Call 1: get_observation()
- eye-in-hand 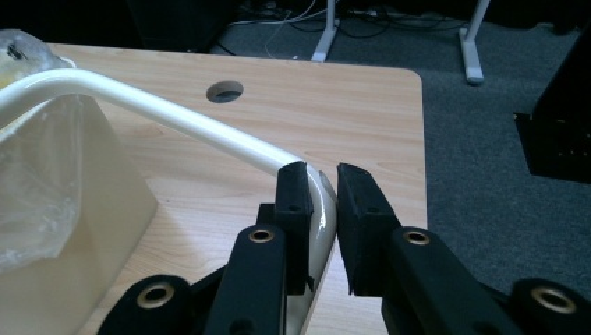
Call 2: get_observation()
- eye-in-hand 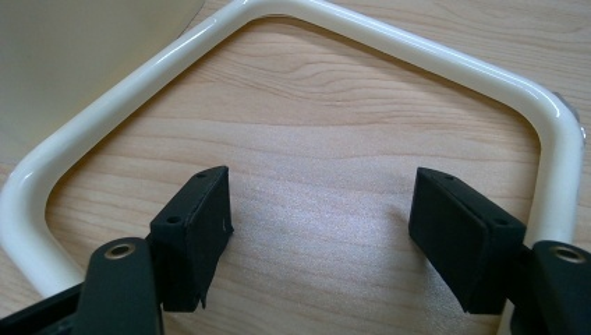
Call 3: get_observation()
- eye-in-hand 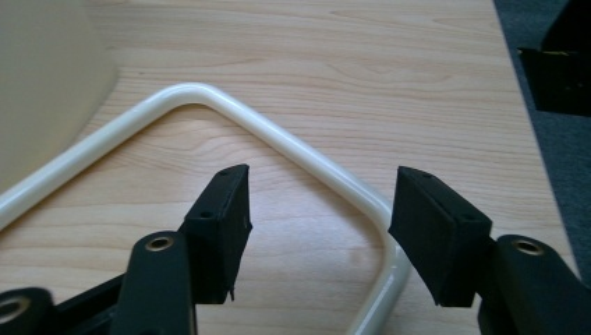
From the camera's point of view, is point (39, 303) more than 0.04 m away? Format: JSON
{"answer": true}
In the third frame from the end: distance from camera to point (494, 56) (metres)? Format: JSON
{"answer_m": 1.54}
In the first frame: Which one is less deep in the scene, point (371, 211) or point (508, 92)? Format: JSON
{"answer": "point (371, 211)"}
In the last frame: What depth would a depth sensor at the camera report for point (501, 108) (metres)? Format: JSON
{"answer_m": 0.17}
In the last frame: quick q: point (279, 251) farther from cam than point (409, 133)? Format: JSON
{"answer": false}
